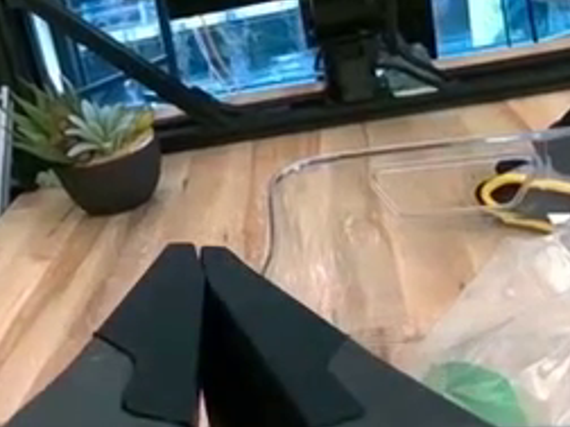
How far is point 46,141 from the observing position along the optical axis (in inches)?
24.12

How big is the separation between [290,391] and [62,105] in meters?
0.593

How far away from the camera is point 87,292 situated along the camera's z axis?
1.709 ft

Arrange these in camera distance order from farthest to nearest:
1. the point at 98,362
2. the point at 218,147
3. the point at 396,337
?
the point at 218,147 > the point at 396,337 > the point at 98,362

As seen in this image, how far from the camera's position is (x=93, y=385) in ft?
0.211

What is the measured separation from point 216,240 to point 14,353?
0.176m

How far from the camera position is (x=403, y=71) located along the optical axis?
0.795 meters

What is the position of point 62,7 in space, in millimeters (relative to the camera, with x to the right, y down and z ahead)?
(-227, -210, 711)

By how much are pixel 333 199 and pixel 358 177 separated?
42mm

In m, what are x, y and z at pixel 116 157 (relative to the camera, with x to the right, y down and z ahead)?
(-0.144, -0.048, 0.612)

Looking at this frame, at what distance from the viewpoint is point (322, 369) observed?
72mm

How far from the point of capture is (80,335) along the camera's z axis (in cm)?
47.1

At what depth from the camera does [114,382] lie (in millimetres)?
65

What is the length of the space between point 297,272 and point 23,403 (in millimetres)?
196

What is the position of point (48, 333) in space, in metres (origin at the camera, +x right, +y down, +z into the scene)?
(-0.159, 0.081, 0.479)

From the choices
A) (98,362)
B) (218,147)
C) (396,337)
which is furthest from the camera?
(218,147)

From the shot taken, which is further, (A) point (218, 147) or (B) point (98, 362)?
(A) point (218, 147)

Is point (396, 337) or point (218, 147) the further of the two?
point (218, 147)

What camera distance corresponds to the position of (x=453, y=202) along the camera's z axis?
0.566 metres

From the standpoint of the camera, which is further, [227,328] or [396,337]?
[396,337]

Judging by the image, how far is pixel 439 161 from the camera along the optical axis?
0.640 m

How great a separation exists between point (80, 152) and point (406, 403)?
570 mm

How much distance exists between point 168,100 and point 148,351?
70.7cm
